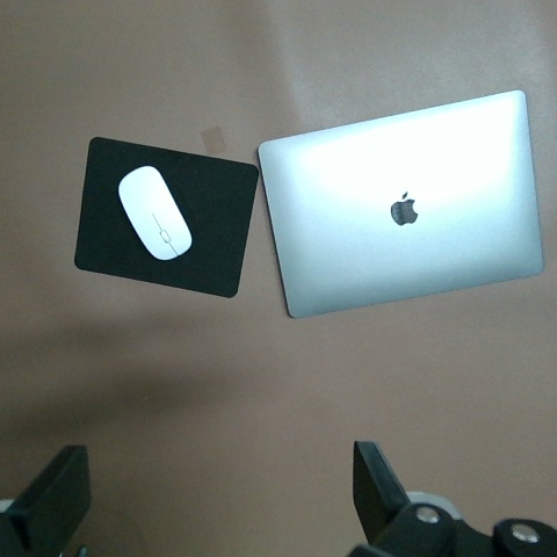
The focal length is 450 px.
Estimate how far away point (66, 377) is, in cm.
57.8
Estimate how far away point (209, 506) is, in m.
0.594
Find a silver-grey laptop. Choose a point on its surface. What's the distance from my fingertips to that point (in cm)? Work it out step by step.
Where the fingertips would meet: at (223, 453), depth ~ 16.4 cm
Silver-grey laptop: at (414, 203), depth ~ 51.7 cm
Ahead = object depth - fingertip depth = 51.7 - 16.4 = 35.3 cm
Right of the fingertips ~ 19.8 cm
Down from the fingertips ~ -15.4 cm
Straight-line distance = sqrt(ahead**2 + right**2 + down**2) = sqrt(35.3**2 + 19.8**2 + (-15.4)**2) = 43.3 cm
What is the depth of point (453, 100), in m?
0.503
